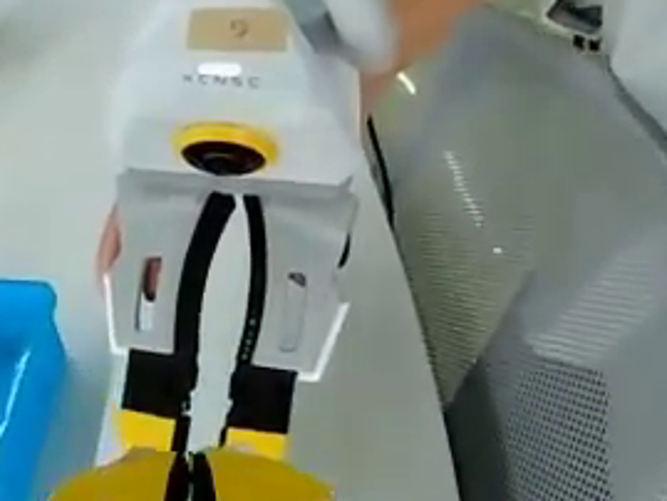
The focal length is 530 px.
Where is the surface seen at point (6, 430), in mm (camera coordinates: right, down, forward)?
(-136, 82, 185)

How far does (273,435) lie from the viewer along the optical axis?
0.545 ft

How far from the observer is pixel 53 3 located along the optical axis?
2.551 ft

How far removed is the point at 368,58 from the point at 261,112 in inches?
1.60

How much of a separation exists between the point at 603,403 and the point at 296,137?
0.712 feet

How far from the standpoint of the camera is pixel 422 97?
1.345 ft

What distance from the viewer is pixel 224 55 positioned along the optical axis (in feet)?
0.39

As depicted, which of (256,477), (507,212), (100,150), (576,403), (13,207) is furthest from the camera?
(100,150)

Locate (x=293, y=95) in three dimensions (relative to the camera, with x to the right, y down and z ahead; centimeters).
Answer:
(-0.9, -3.7, 12.3)

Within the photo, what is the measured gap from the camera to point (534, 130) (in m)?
0.32

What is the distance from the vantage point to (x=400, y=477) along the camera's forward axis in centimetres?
24.8

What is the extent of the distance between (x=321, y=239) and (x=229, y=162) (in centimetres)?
5.5

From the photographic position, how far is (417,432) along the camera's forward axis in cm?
26.7

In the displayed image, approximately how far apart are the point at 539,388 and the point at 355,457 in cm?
11.1

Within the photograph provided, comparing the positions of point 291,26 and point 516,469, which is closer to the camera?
point 291,26

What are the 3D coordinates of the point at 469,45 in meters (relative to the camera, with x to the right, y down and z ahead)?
(0.110, -0.148, 0.366)

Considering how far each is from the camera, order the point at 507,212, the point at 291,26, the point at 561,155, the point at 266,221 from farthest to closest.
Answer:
1. the point at 507,212
2. the point at 561,155
3. the point at 266,221
4. the point at 291,26

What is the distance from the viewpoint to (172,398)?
166 millimetres

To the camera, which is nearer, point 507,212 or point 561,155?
point 561,155

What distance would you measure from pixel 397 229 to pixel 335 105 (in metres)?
0.26

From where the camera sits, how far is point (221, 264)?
34.1 centimetres

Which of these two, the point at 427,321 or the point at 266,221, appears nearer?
the point at 266,221

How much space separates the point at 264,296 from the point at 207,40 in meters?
0.09
